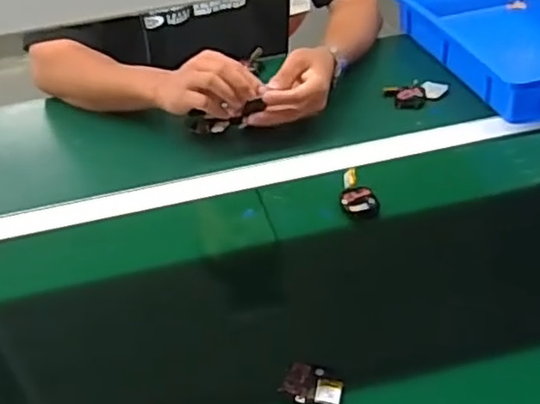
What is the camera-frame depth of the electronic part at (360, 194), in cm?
71.0
